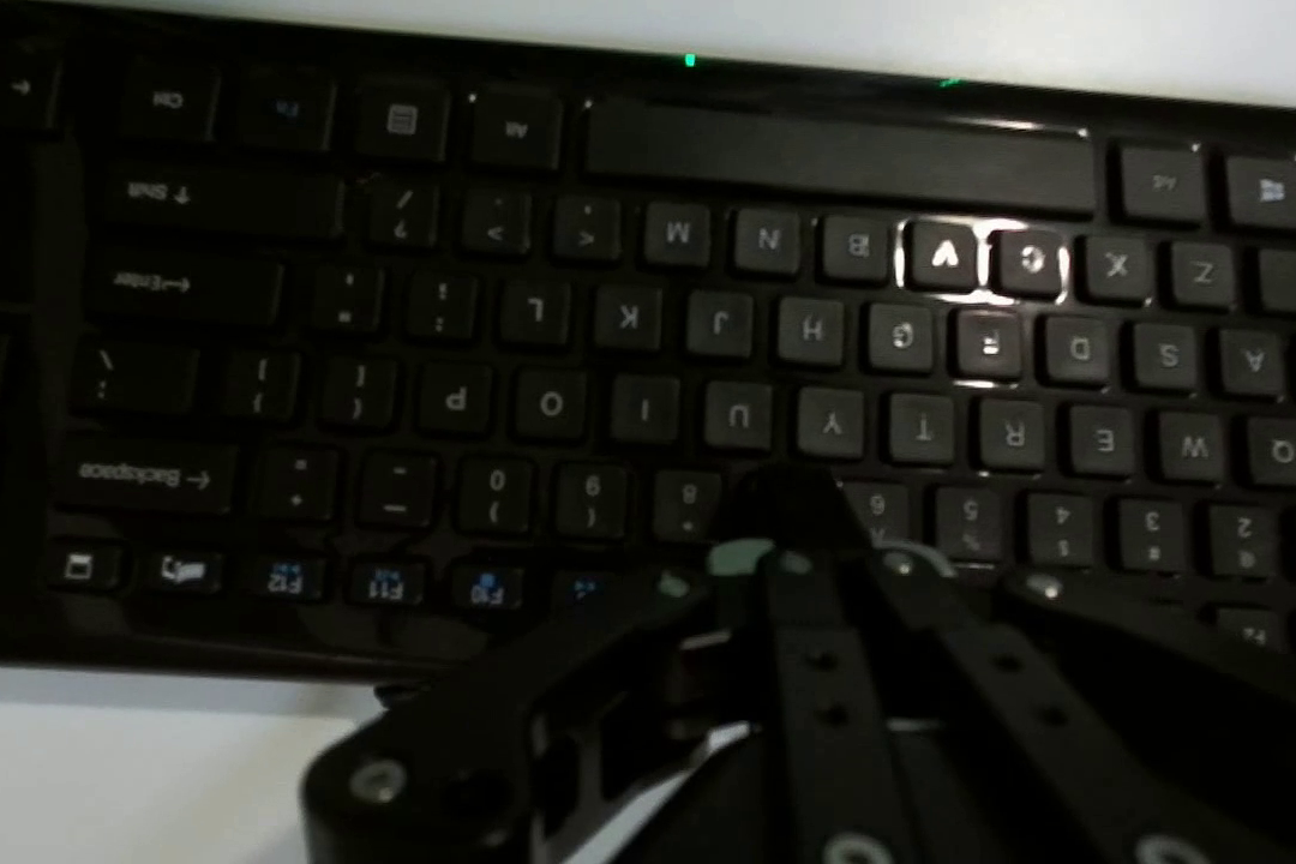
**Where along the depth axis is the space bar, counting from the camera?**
approx. 189 mm

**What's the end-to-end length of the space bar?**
approx. 109 mm

